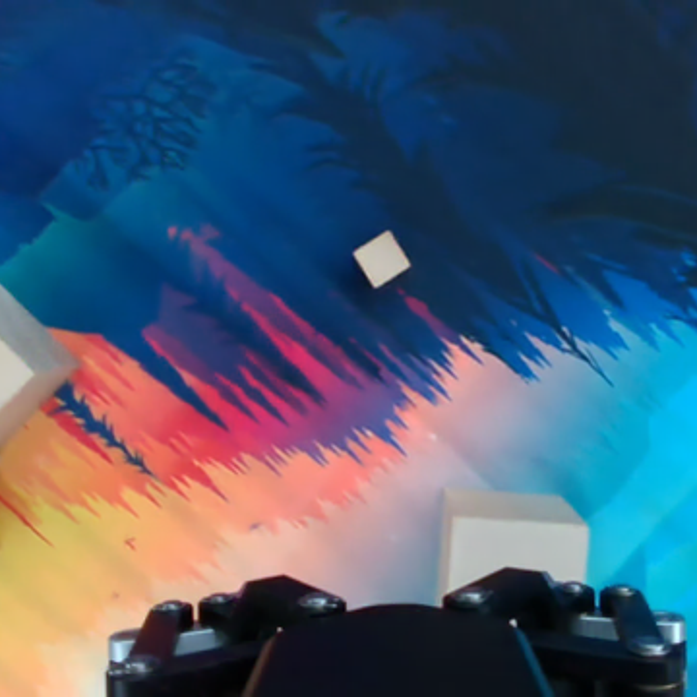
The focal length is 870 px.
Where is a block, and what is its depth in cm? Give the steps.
Position in the image: (519, 531)
Edges: (442, 543), (587, 543)
Size in the image = 587 - 442 = 145 px
Actual size: about 6.3 cm
Distance from the camera = focal length * actual size / size in the image = 870 * 6.3 / 145 = 37.8 cm
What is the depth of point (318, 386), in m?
0.434
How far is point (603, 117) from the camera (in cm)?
42.8
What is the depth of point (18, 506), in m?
0.433
